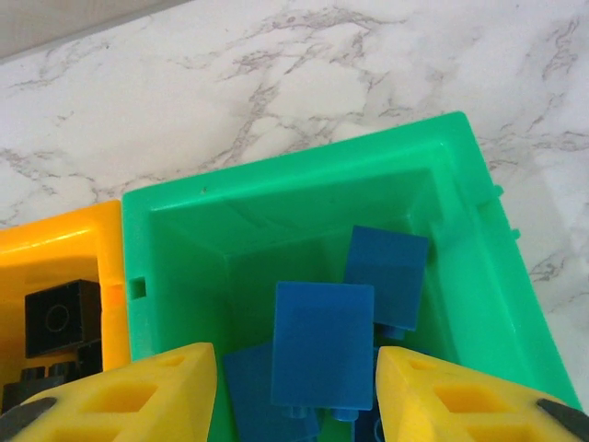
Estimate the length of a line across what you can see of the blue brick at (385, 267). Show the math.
Physical size ≈ 3.7 cm
Opposite edges: (377, 322), (391, 232)
Size in pixels = sqrt((391 - 377)^2 + (322 - 232)^2) = 91 px
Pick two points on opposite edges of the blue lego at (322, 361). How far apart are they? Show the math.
Physical size ≈ 3.8 cm
Opposite edges: (321, 407), (326, 284)
Size in pixels = sqrt((326 - 321)^2 + (407 - 284)^2) = 123 px
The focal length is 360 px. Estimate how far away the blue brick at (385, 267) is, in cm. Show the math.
Depth = focal length * physical size / size in pixels = 360 * 3.7 / 91 = 14.6 cm
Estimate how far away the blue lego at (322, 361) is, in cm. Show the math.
Depth = focal length * physical size / size in pixels = 360 * 3.8 / 123 = 11.1 cm
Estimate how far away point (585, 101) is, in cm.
19.0
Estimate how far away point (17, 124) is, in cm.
25.0
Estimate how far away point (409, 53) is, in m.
0.215
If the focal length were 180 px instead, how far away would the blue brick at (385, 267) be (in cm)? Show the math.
Depth = focal length * physical size / size in pixels = 180 * 3.7 / 91 = 7.3 cm
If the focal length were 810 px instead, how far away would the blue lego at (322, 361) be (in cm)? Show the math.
Depth = focal length * physical size / size in pixels = 810 * 3.8 / 123 = 25.0 cm
